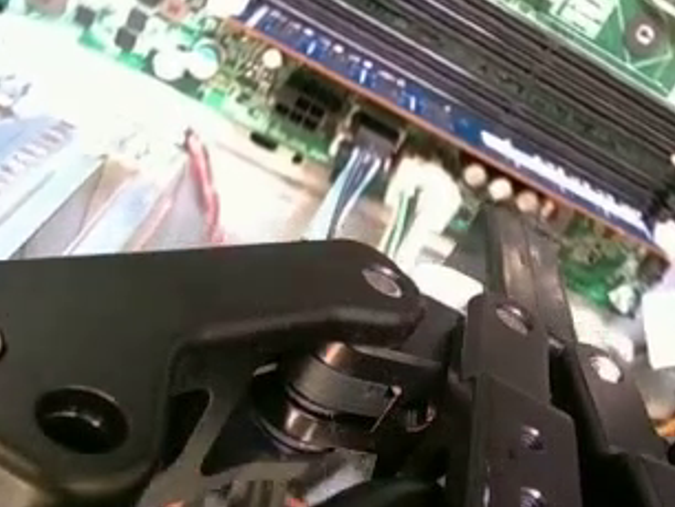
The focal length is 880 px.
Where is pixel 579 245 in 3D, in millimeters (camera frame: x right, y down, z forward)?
(77, -3, 273)

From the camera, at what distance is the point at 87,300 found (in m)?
0.085

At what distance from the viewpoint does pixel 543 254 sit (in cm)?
15.3

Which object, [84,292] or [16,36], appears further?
[16,36]

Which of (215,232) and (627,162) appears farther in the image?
(215,232)

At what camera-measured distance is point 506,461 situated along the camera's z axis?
8.6 cm

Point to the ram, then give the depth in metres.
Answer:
(490, 133), 0.246 metres

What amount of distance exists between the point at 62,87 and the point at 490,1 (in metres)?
0.129

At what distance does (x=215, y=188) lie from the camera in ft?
0.942

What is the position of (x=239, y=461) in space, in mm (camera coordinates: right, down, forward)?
(-11, 24, 103)

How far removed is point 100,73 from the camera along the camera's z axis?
0.896 ft

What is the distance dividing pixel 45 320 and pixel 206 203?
208mm

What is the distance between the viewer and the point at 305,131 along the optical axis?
0.868 ft

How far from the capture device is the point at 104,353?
0.259 feet

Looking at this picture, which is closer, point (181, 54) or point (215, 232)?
point (181, 54)

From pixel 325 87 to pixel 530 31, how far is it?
0.198ft

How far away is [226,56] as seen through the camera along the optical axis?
0.257 m

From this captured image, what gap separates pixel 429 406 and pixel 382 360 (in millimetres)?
10
